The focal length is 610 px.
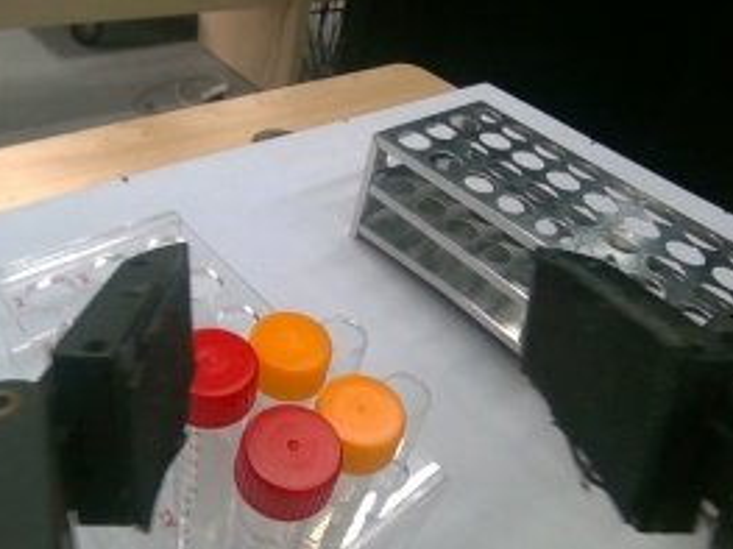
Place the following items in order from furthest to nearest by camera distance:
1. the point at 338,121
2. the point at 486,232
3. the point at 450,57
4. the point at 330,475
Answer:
1. the point at 450,57
2. the point at 338,121
3. the point at 486,232
4. the point at 330,475

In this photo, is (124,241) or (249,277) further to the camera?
(249,277)

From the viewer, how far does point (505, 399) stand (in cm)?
31.4

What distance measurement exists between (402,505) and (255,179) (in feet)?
0.943

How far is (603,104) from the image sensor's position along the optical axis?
113.7 centimetres

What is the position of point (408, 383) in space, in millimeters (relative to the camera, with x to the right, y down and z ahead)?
(11, 30, 167)

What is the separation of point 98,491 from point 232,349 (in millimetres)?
60

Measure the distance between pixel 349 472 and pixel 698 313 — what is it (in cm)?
20.8

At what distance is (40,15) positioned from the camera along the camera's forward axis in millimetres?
1359

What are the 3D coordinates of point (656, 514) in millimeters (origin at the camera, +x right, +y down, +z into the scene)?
(35, 29, 78)

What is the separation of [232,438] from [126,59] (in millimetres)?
2251

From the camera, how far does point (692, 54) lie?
39.47 inches

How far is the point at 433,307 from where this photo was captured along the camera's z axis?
0.354m

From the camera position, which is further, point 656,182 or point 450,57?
point 450,57

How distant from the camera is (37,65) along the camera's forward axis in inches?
74.95

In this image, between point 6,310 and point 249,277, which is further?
point 249,277

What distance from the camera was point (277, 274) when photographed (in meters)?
0.346

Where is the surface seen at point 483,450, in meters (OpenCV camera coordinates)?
(0.053, 0.081, 0.287)

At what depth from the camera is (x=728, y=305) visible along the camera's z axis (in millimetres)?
287

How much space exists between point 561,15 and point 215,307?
1.113 m

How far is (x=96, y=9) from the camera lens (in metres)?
1.446

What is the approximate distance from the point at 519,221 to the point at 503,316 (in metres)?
0.054

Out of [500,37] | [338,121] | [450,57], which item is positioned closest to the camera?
[338,121]
